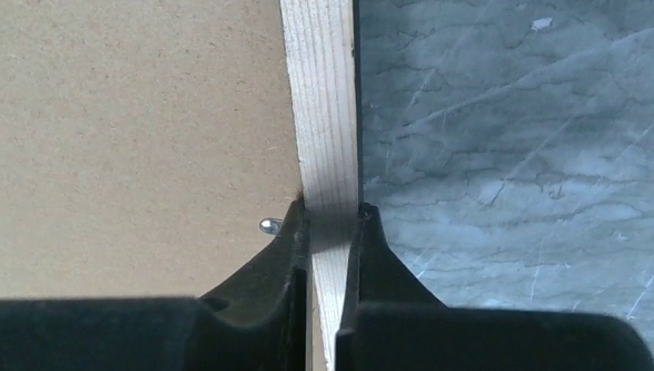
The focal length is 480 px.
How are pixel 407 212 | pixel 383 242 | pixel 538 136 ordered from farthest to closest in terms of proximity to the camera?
pixel 407 212 → pixel 538 136 → pixel 383 242

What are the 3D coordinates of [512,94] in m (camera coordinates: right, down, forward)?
(0.051, -0.025, 0.127)

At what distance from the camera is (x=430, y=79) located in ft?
0.42

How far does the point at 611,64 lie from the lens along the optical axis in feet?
0.39

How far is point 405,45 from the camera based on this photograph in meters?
0.12

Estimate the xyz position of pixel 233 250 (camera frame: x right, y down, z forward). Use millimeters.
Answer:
(-34, 23, 182)

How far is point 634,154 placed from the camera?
137 mm

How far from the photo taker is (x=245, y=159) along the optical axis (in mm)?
150

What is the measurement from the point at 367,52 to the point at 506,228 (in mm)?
82

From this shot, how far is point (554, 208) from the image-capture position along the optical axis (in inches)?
6.10

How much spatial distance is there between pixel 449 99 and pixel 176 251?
11.6 centimetres

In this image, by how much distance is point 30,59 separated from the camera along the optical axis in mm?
134

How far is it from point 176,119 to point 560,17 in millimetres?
108

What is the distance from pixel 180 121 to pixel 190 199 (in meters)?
0.03

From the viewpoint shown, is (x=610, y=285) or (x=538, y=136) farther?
(x=610, y=285)

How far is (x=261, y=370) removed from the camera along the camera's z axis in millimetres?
52

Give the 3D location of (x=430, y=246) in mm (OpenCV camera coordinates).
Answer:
(38, 22, 174)

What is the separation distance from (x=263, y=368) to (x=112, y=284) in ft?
0.57

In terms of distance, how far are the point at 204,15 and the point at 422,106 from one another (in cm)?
6.2

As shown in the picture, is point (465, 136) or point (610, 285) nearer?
point (465, 136)

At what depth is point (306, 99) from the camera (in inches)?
4.77

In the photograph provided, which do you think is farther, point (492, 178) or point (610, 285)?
point (610, 285)

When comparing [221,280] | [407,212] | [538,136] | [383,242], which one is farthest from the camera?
[221,280]
